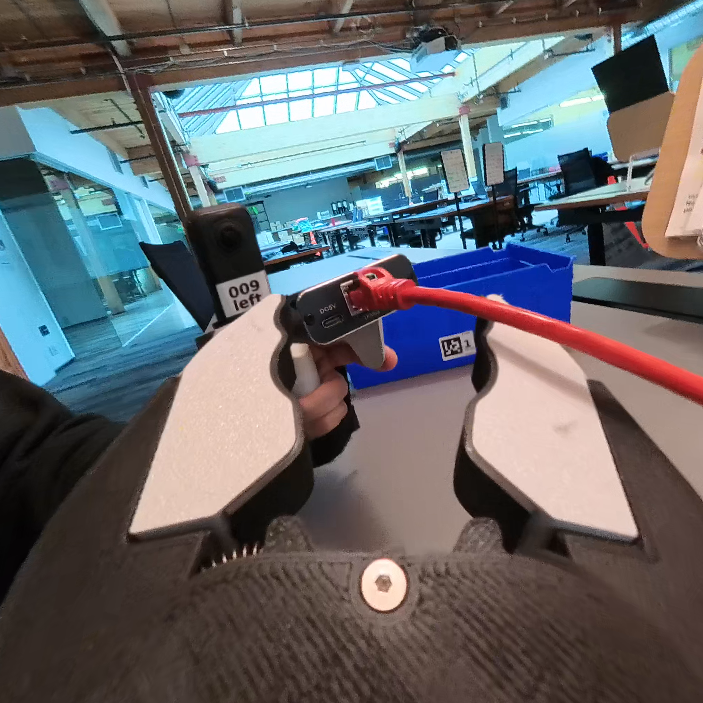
- nearer the camera? pixel <291, 434> or pixel <68, 359>
- Pixel <291, 434>.
- How much further from the camera does pixel <698, 421> appear to be than pixel <128, 432>?
- 7.1 inches.
- What's the camera depth reading for pixel <424, 281>?
- 23.6 inches.
- Estimate how far from the lens pixel <488, 414> is.
- 3.1 inches.
- Any idea how far pixel <68, 359> is from pixel <291, 434>?
- 235.2 inches.
